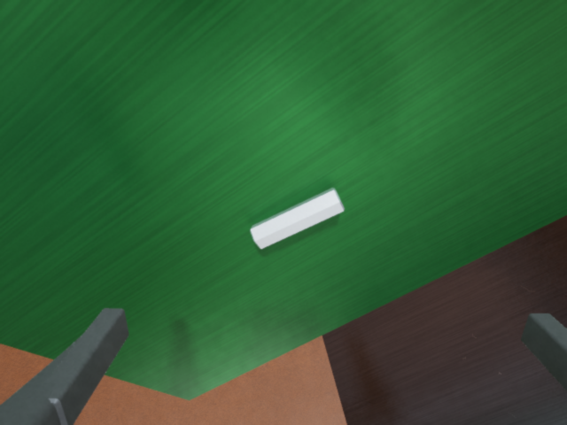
Q: dist the surface at 100,299 to the surface at 124,3 in cm? Return JSON.
A: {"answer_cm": 10.4}
Q: dist the surface at 275,224 to the surface at 245,126 in cm? Return JSON.
A: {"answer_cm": 3.4}
Q: dist the surface at 84,410 to the surface at 55,150 in cm? Return JSON.
A: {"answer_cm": 200.3}
Q: Camera-to-surface at 55,150 range in cm? Return JSON.
A: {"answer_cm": 8.8}
Q: Where along the depth axis is the surface at 245,126, counting from the camera in cm? Return JSON.
A: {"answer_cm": 9.3}
Q: Looking at this photo, what's the depth of the surface at 124,3 in cm? Return JSON.
A: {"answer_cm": 7.1}
Q: Distance of the surface at 84,410 from the lens in cm? Return JSON.
A: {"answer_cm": 161.0}
